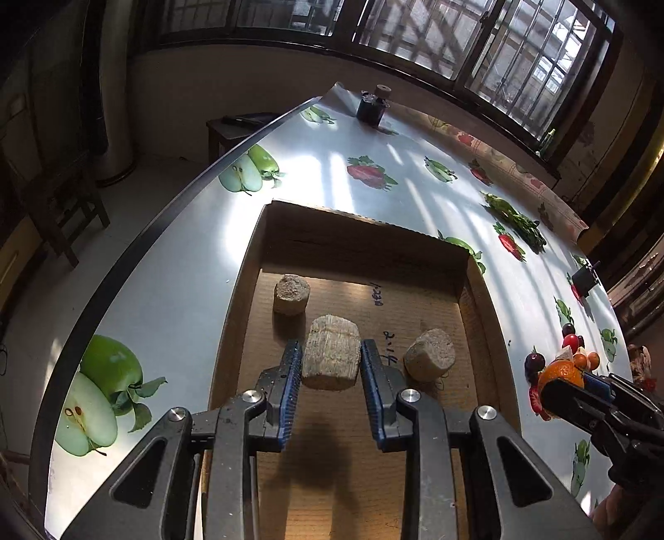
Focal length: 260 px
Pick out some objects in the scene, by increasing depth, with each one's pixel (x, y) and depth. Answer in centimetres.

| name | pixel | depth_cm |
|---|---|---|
| black plastic part | [271, 431] | 6.3 |
| black plastic part | [391, 431] | 6.3 |
| cardboard box | [397, 284] | 22.0 |
| green vegetable bunch | [527, 229] | 38.1 |
| black cylindrical container | [372, 108] | 44.5 |
| wooden stool | [227, 132] | 83.6 |

